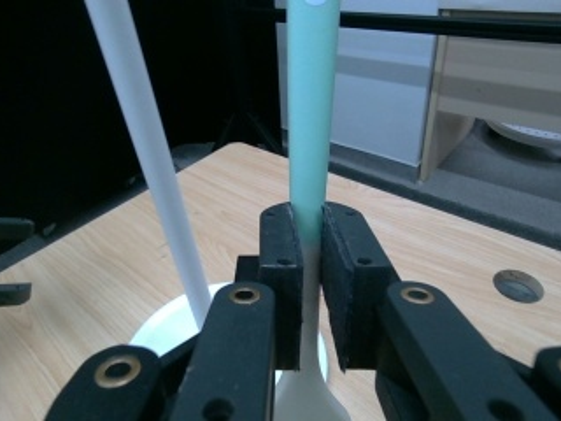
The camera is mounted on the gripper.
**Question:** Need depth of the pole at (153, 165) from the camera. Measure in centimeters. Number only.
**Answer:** 22.6

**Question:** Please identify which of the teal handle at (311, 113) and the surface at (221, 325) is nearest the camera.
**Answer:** surface at (221, 325)

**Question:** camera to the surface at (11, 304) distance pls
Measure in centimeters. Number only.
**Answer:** 34.7

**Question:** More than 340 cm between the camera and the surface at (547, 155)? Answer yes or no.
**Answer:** No

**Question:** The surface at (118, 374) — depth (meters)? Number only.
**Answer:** 0.056

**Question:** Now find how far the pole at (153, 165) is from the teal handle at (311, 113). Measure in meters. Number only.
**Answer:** 0.163

